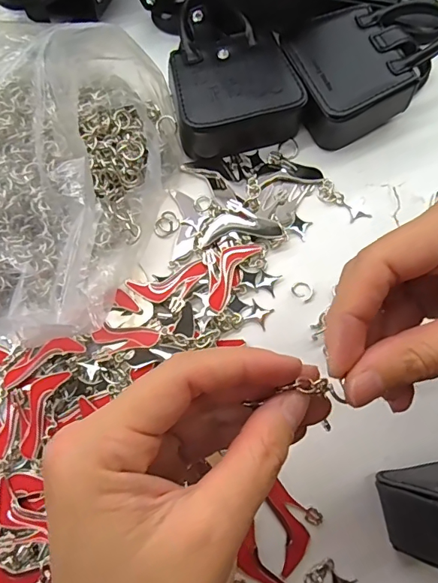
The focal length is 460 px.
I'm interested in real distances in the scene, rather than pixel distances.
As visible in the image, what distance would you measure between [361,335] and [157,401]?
0.241 ft

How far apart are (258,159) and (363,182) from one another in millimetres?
68

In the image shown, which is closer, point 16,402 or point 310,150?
point 16,402

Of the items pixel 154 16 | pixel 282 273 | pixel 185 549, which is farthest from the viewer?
pixel 154 16

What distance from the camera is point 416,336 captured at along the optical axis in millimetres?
157

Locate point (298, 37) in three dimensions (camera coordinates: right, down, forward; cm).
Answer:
(4.9, -15.7, 28.2)

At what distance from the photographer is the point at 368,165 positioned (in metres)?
0.295

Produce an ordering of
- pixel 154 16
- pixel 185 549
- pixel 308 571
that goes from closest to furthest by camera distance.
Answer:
pixel 185 549 → pixel 308 571 → pixel 154 16

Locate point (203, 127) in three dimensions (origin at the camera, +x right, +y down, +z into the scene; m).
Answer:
(-0.009, -0.094, 0.264)

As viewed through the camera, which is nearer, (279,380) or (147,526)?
(147,526)

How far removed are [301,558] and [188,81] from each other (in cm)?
26.7

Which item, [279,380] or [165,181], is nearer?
[279,380]

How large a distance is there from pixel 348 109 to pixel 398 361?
0.554 feet

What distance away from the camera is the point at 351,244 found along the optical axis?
0.912 feet

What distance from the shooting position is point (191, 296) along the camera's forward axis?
0.262 meters

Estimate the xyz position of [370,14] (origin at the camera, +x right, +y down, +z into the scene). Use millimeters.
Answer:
(95, -173, 284)

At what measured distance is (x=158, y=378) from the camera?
146 millimetres

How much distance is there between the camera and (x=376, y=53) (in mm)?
274

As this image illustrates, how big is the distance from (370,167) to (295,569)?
23.4 cm

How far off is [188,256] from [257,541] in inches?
6.12

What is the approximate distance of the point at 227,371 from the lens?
0.503 feet

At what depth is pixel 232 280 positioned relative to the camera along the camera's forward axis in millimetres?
265

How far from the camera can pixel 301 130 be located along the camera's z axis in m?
0.300
